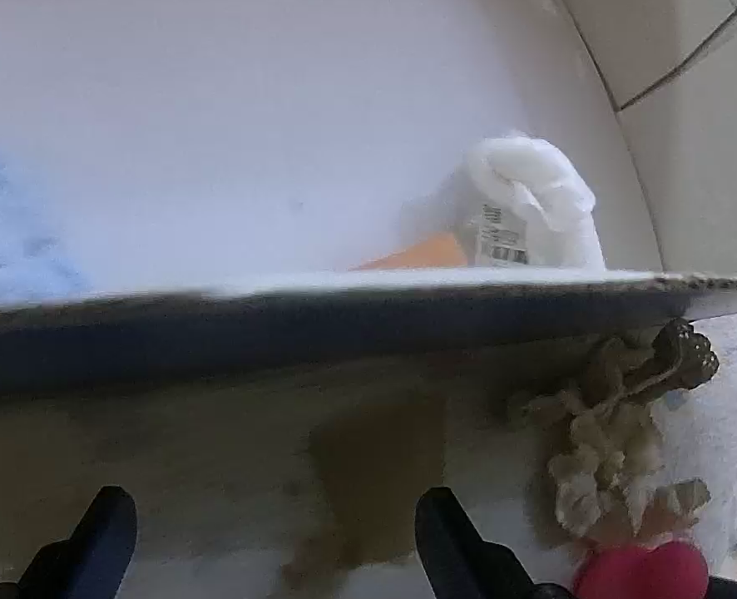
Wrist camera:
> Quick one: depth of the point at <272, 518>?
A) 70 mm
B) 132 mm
B)
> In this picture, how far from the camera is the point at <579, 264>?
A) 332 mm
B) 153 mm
B)
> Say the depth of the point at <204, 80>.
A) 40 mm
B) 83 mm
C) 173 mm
C)
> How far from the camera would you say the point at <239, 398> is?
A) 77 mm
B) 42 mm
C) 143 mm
C)
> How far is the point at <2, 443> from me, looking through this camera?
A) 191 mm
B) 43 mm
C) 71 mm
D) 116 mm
D)
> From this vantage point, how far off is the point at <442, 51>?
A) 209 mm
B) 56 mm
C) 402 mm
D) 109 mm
A)
